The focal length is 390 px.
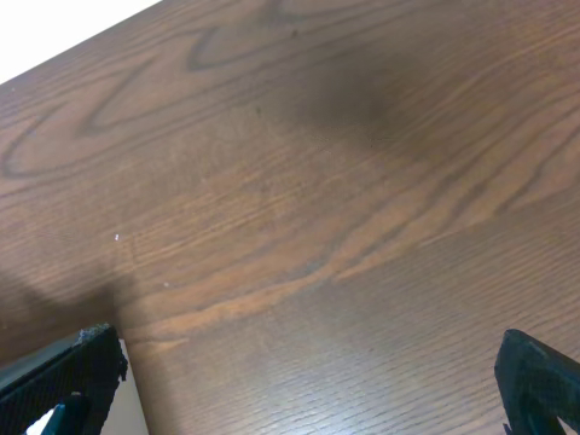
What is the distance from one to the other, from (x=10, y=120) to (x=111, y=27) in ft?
0.508

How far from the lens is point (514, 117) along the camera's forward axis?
31.9cm

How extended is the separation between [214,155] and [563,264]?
310 mm

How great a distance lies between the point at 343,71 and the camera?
363 mm

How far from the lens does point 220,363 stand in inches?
13.37

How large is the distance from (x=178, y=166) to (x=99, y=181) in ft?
0.286

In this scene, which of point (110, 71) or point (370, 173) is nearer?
point (370, 173)

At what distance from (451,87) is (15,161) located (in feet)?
1.489

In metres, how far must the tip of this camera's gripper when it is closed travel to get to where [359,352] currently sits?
0.238

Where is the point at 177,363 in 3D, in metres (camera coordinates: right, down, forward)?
(-0.099, 0.128, 0.349)

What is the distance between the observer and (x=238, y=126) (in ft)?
1.240

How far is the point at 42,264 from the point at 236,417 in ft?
0.812

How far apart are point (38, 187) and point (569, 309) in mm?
504

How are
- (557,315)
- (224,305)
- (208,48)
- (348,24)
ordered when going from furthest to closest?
(208,48) > (348,24) > (224,305) > (557,315)

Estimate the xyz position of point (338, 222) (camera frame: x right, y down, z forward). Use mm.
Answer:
(43, 5, 338)

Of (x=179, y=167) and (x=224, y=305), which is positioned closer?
(x=224, y=305)

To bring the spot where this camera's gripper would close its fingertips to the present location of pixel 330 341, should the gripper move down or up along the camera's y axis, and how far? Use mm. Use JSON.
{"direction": "down", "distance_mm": 67}

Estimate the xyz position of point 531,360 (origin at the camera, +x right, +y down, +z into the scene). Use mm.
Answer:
(51, 30, 80)

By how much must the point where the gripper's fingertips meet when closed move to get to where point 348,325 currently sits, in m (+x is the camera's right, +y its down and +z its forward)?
(0.045, 0.054, 0.225)

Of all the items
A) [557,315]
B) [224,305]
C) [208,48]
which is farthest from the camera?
[208,48]

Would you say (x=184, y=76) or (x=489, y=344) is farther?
(x=184, y=76)

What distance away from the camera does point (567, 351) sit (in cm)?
28.0

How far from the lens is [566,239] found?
11.55 inches

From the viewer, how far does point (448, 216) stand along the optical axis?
317mm

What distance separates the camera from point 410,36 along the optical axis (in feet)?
1.162

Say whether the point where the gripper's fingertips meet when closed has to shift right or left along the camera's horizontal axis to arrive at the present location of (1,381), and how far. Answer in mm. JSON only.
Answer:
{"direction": "left", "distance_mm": 55}

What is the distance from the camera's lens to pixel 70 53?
441 mm
